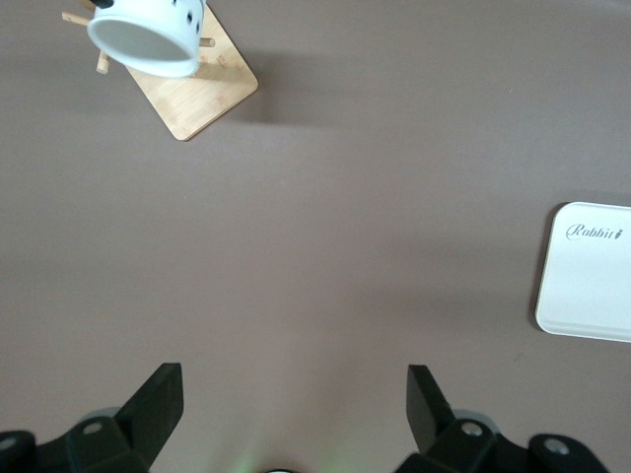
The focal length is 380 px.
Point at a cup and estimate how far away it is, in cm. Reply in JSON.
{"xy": [149, 33], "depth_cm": 33.9}
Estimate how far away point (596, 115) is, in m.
0.593
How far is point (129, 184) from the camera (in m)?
0.637
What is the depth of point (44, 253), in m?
0.660
